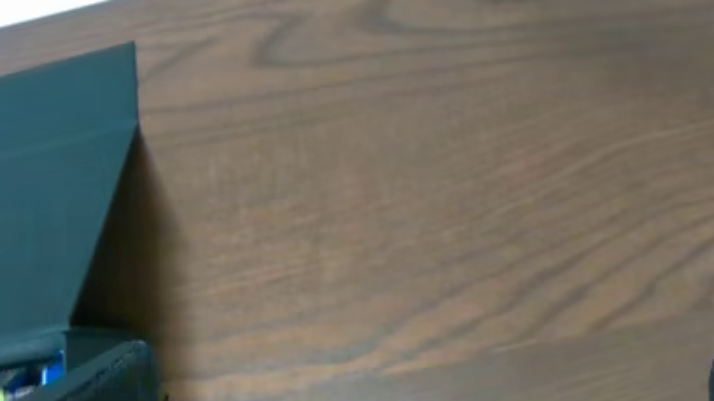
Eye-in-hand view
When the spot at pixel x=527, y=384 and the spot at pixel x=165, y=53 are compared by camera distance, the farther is the spot at pixel x=165, y=53.
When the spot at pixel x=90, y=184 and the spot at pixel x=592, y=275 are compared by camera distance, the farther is the spot at pixel x=90, y=184.
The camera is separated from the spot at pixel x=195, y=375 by 16.3in.
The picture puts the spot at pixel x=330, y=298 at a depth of 15.9in.
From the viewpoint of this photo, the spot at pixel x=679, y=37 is 15.2in away.
